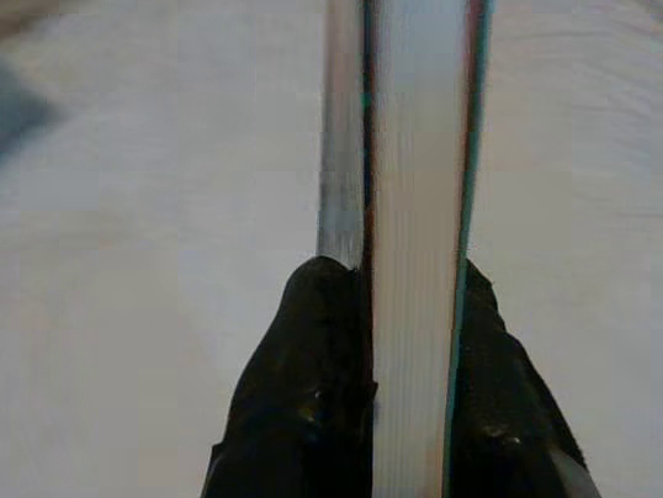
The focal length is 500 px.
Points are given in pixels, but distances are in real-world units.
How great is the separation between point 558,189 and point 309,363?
0.33 meters

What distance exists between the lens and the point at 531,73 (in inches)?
18.25

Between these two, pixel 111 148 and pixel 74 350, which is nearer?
pixel 74 350

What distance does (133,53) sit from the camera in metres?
0.52

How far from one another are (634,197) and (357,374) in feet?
1.12

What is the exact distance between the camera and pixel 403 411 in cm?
6.1

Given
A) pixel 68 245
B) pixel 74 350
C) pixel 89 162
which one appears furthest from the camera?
pixel 89 162

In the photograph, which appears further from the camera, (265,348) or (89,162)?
(89,162)

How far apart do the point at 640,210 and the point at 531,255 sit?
91 millimetres

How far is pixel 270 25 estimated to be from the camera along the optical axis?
0.56 m

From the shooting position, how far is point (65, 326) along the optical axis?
26.7 cm

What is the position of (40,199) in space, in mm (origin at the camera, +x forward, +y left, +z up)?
(343, 202, 35)

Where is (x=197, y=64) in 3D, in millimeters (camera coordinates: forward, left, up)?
(495, 135, 187)

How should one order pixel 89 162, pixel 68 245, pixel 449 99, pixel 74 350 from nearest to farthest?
1. pixel 449 99
2. pixel 74 350
3. pixel 68 245
4. pixel 89 162

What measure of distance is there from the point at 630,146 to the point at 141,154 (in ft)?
1.25

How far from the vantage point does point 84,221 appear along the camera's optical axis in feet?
1.07

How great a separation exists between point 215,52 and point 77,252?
0.30m

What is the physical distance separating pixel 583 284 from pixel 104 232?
29.4 centimetres

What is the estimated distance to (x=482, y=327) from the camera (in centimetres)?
7.0

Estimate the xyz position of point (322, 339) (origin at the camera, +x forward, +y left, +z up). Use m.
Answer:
(0.067, 0.001, -0.012)

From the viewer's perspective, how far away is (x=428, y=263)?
0.06 m

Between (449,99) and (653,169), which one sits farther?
(653,169)

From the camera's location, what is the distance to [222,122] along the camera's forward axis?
0.41 meters
